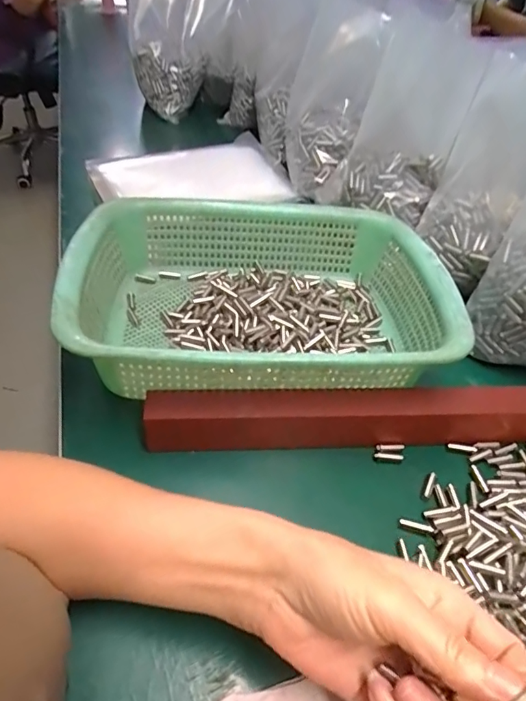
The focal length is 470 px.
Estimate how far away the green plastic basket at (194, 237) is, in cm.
40.3
